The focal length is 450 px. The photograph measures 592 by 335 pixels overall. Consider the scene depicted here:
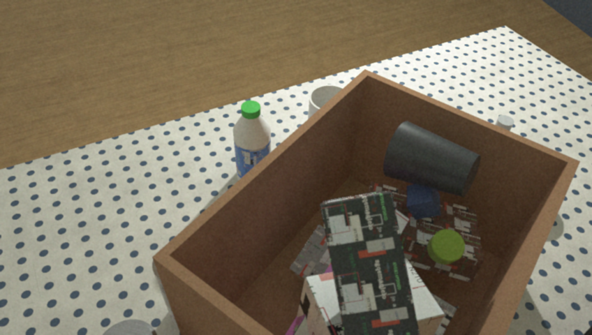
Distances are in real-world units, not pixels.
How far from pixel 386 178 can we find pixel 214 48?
219.7 cm

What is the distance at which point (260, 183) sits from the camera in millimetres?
528

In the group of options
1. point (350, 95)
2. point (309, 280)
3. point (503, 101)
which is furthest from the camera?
point (503, 101)

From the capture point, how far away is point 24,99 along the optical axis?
2.344 metres

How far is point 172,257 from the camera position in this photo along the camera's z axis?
446 mm

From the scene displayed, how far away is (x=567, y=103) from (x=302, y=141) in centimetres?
71.4

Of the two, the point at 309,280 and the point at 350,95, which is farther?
the point at 350,95

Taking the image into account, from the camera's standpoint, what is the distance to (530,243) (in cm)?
46.2

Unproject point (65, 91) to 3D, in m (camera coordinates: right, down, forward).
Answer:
(-1.219, -0.404, 2.402)

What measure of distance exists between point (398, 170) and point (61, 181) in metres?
0.575

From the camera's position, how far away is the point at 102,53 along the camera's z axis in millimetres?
2651

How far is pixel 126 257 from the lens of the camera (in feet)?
2.250

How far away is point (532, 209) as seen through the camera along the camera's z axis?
0.614 m

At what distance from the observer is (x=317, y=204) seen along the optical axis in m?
0.736

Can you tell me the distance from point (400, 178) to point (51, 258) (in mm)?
523

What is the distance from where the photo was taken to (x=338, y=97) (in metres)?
0.614

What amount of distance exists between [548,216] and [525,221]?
0.513 feet

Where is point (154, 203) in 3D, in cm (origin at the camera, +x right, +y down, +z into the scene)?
(-23.5, 6.0, 75.7)

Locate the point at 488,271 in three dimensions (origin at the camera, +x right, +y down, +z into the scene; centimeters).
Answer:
(29.0, 15.7, 68.7)

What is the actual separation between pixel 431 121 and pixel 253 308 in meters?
0.360

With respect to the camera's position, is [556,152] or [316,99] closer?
[556,152]

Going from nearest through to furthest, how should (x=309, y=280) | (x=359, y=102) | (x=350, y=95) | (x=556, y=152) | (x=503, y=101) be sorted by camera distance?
1. (x=309, y=280)
2. (x=556, y=152)
3. (x=350, y=95)
4. (x=359, y=102)
5. (x=503, y=101)

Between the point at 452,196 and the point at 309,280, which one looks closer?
the point at 309,280
